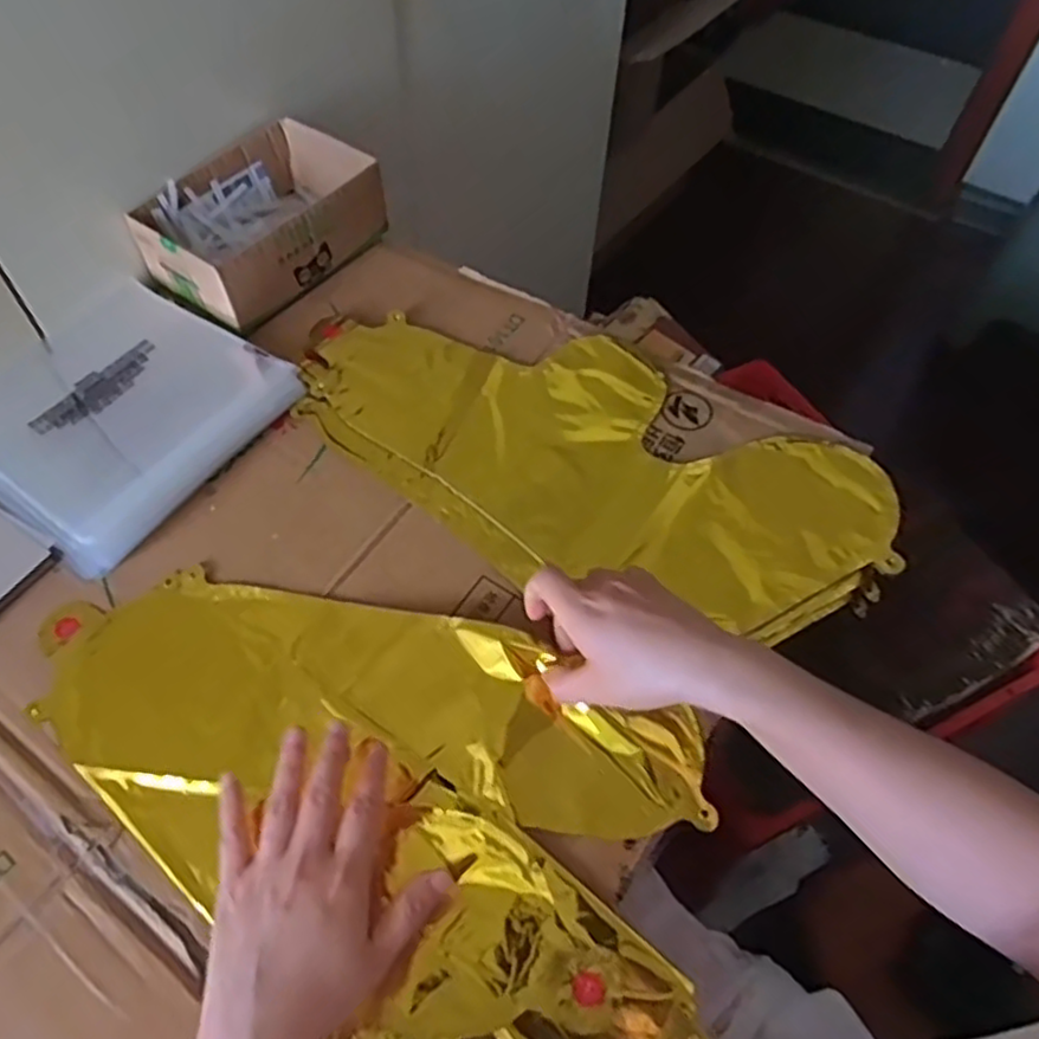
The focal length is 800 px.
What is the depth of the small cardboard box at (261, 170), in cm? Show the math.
Edges: (164, 289), (362, 150)
True size ≈ 21.2 cm
Size in the image = √((362 − 164)² + (289 − 150)²) = 242 px
Distance from the camera = focal length × true size / size in the image = 800 × 21.2 / 242 = 70.1 cm
